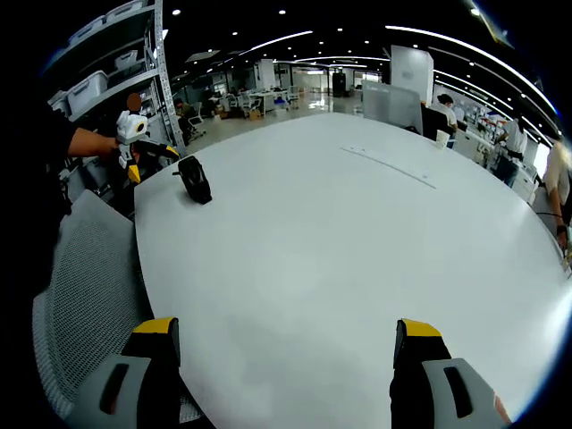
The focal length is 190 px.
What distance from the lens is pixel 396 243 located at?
24.5cm

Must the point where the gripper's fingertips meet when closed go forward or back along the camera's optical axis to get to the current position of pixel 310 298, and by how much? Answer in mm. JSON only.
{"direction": "forward", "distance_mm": 77}

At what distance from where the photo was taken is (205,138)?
3277mm

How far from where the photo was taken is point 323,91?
471.6 centimetres

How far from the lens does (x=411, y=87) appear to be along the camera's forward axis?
7.930 feet

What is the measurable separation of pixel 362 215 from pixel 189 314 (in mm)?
290

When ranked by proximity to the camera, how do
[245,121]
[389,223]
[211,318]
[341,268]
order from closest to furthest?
1. [211,318]
2. [341,268]
3. [389,223]
4. [245,121]

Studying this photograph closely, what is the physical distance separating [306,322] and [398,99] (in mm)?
1295

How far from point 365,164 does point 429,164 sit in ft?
0.79

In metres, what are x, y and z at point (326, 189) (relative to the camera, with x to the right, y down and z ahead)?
(0.072, -0.070, 0.346)

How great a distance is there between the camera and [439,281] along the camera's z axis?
0.19m

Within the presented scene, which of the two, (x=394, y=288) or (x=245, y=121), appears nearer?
(x=394, y=288)

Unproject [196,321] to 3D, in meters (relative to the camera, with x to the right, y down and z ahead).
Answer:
(-0.110, 0.112, 0.186)

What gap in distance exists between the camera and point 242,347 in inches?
6.51

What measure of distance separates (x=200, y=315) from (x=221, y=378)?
0.267 feet

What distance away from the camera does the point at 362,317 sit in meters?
0.18

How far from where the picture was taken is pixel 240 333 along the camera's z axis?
0.578 ft

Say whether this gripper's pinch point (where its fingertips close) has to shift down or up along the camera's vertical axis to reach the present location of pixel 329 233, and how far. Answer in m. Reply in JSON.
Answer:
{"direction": "up", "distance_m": 0.052}

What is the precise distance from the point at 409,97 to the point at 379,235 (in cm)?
117.3

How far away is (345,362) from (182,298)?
20.8cm

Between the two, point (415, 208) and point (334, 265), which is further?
point (415, 208)

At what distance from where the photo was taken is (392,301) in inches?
7.34

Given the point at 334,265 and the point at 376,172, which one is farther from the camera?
the point at 376,172

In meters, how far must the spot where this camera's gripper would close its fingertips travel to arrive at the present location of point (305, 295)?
0.08

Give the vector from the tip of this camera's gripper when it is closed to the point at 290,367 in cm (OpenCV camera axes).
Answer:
(-0.2, 7.6, 2.3)

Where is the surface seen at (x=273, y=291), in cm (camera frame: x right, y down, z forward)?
(-1.7, 7.6, 21.2)

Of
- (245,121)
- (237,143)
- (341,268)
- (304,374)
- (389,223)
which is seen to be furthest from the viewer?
(245,121)
